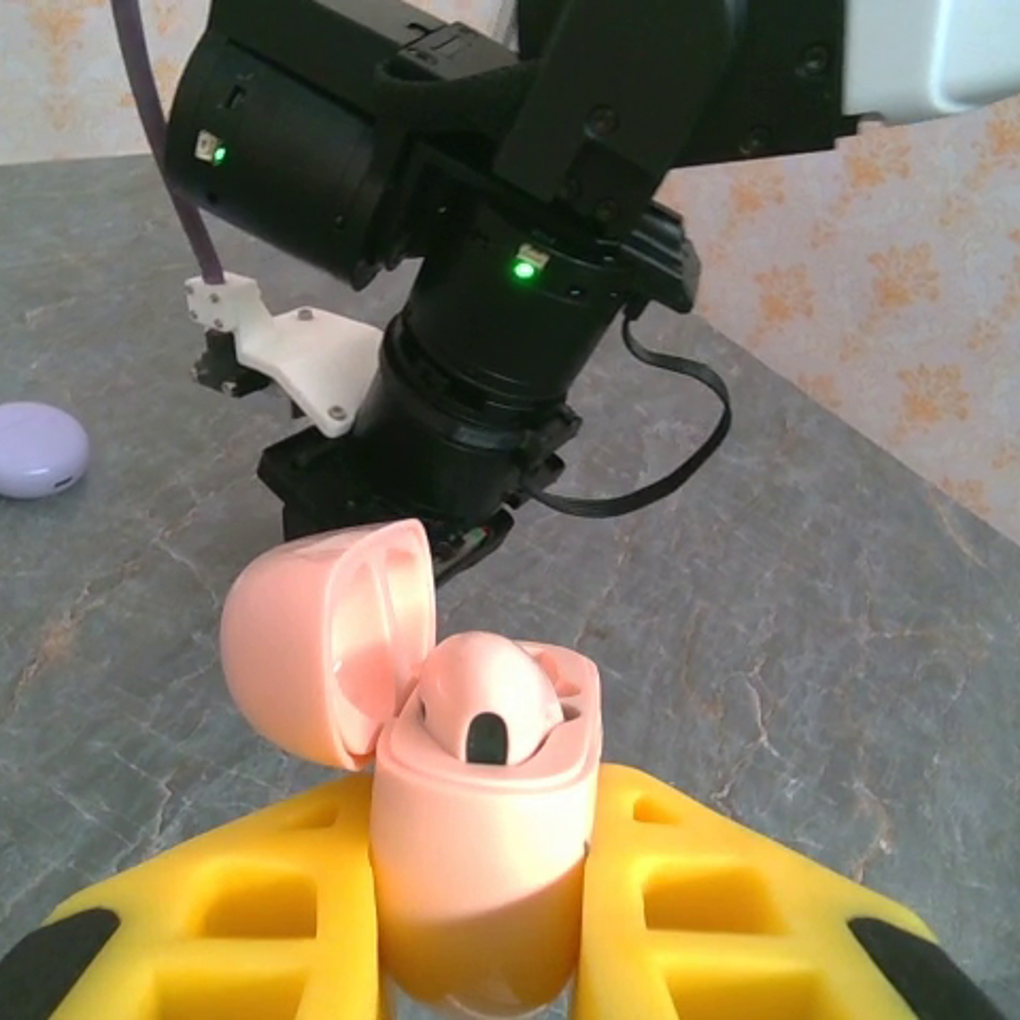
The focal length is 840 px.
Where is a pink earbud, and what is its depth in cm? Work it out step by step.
Location: (489, 700)
Endpoints: (436, 650), (536, 751)
Size in the image = √((536 - 436)² + (751 - 650)²) = 142 px
Real size ≈ 1.2 cm
Distance from the camera = focal length · real size / size in the image = 840 · 1.2 / 142 = 7.1 cm
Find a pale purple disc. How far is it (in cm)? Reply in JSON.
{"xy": [26, 451], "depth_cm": 34.9}
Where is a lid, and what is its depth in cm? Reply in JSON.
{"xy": [330, 617], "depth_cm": 7.2}
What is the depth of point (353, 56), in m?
0.201
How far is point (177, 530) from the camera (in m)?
0.370
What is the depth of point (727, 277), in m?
0.731
